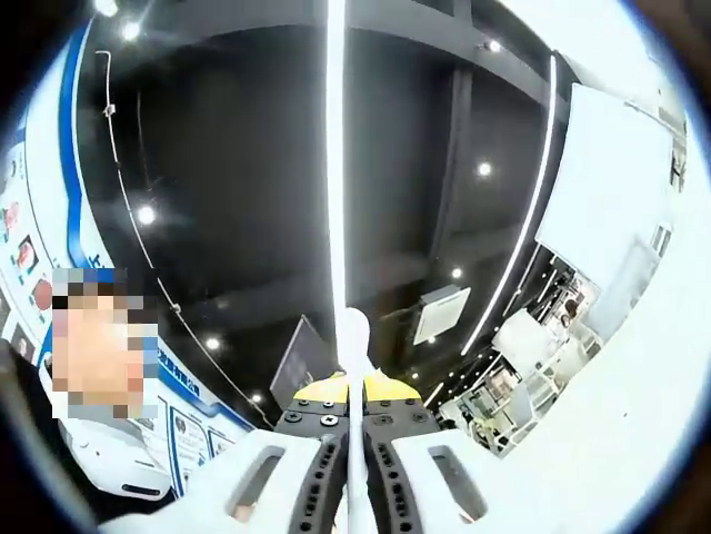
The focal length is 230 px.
The point at [223, 147] has a depth from the camera of 1.5 meters.
Along the camera's viewing axis, the dark ceiling at pixel [244, 200] is 1.9 meters out.
The straight-line distance between the point at [416, 134] and the dark ceiling at pixel [244, 200] is 1.8 meters.
Between the point at [416, 134] and the point at [217, 346], the one more in the foreground is the point at [416, 134].
Weighing the point at [230, 298] against the point at [223, 386] for camera distance, the nearer is the point at [230, 298].
